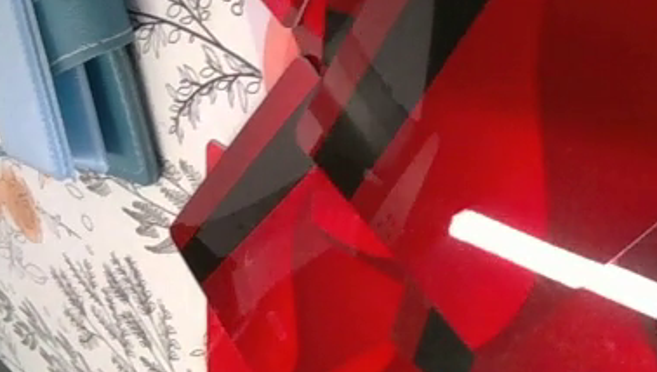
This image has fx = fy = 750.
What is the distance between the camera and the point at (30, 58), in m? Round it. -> 0.19
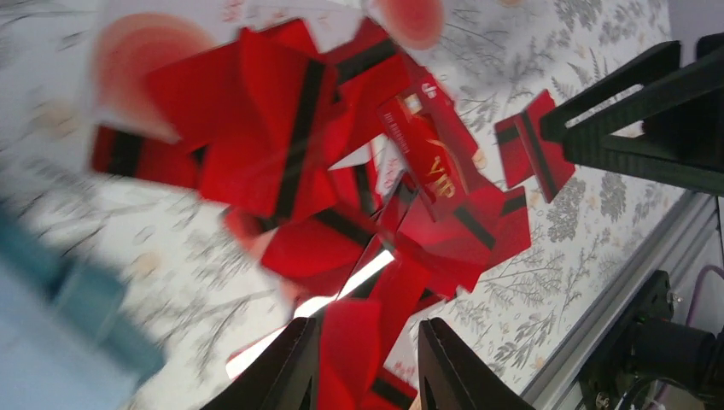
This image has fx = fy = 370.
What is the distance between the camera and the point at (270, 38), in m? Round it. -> 0.18
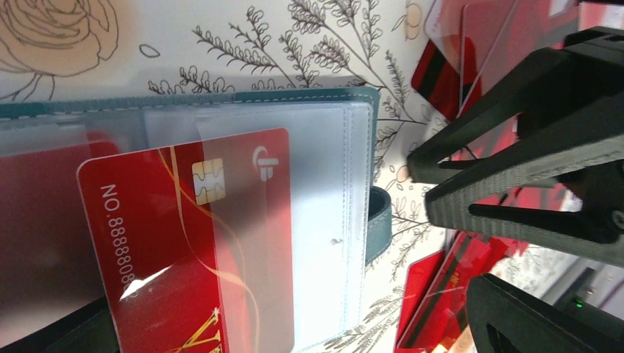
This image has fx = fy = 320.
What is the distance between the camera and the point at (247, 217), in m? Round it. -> 0.09
